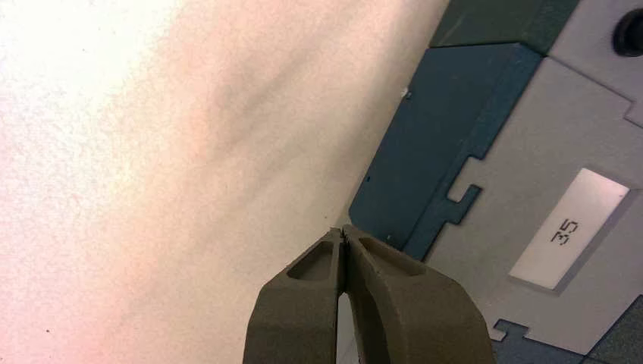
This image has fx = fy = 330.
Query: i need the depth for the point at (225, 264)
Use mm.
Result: 219
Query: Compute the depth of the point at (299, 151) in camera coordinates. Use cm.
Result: 19.6
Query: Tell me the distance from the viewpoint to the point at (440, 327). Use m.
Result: 0.070
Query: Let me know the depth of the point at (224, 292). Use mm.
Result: 227
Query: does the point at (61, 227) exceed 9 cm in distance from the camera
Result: Yes
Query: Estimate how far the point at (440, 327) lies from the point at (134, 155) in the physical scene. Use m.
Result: 0.183
